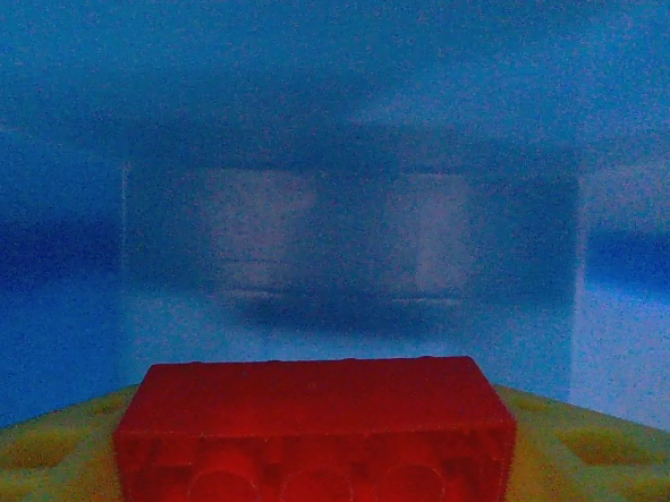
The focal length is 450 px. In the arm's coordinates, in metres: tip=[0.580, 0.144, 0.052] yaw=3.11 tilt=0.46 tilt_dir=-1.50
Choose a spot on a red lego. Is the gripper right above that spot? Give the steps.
Red lego: at (315, 425)
Going straight down, the gripper lands at: (315, 407)
Gap right in the image ~ 0.001 m
Gap up in the image ~ 0.006 m, after correcting for the viewing angle (in raw pixels, the point is below the landing spot)
Image right, in the arm's axes = (cos(yaw), sin(yaw)) = (cos(3.11), sin(3.11)) = (-1.000, 0.032)
Image up, in the arm's axes = (-sin(yaw), cos(yaw)) = (-0.032, -1.000)
Move = gap right * image right + gap up * image up = 0.001 * (-1.000, 0.032) + 0.006 * (-0.032, -1.000) = (-0.001, -0.006) m
New position = tip + move = (0.580, 0.144) + (-0.001, -0.006) = (0.579, 0.138) m
Distance to move = sqrt((-0.001)**2 + (-0.006)**2) = 0.006 m
Lined up (within 0.02 m)? 0.006 < 0.02, so yes
